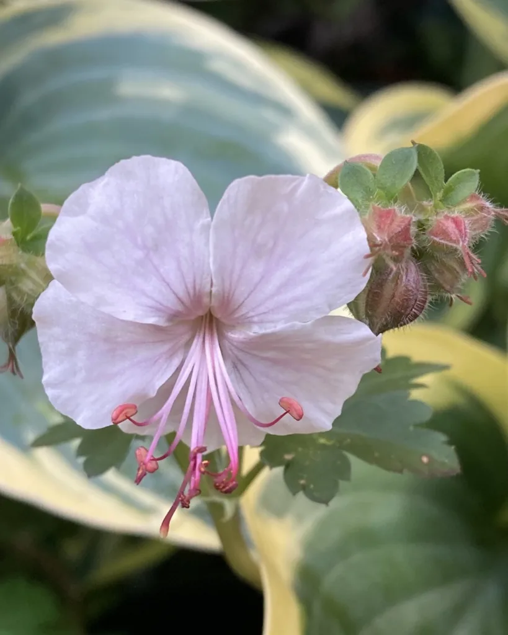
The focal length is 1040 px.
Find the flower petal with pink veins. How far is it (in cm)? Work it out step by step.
Location: (136, 242)
Endpoints: (94, 182), (188, 319)
Apparent span = sqrt((188 - 94)^2 + (319 - 182)^2) = 166 px
True span: about 1.2 cm
Distance = focal length * true span / apparent span = 1040 * 1.2 / 166 = 7.5 cm
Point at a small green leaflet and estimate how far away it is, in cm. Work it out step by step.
Location: (366, 435)
Endpoints: (268, 466), (430, 410)
Apparent span = sqrt((430 - 268)^2 + (466 - 410)^2) = 171 px
True span: about 1.6 cm
Distance = focal length * true span / apparent span = 1040 * 1.6 / 171 = 9.7 cm
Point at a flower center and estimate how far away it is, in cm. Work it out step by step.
Location: (201, 402)
Endpoints: (162, 536), (214, 319)
Apparent span = sqrt((214 - 162)^2 + (536 - 319)^2) = 223 px
True span: about 1.8 cm
Distance = focal length * true span / apparent span = 1040 * 1.8 / 223 = 8.4 cm
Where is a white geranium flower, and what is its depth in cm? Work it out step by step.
Location: (204, 311)
Endpoints: (33, 311), (379, 339)
Apparent span = sqrt((379 - 33)^2 + (339 - 311)^2) = 347 px
True span: about 2.6 cm
Distance = focal length * true span / apparent span = 1040 * 2.6 / 347 = 7.8 cm
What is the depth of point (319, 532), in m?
0.13
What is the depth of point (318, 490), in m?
0.09
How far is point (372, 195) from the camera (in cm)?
8.0
